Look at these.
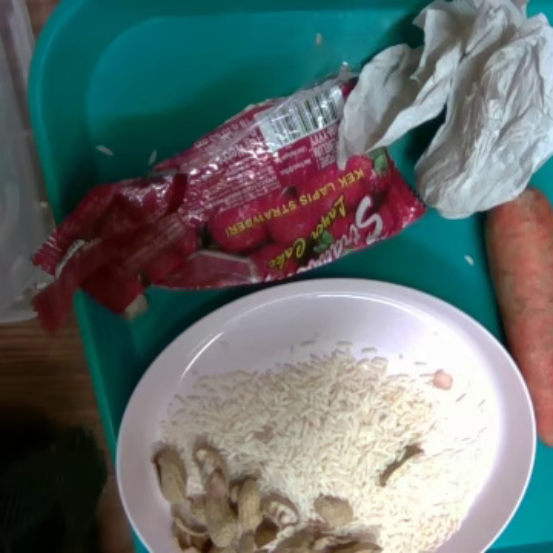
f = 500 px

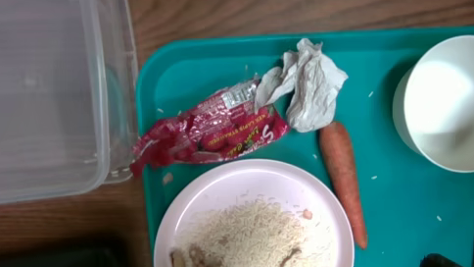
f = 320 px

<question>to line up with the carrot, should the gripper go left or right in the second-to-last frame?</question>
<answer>right</answer>
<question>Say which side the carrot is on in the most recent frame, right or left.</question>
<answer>right</answer>
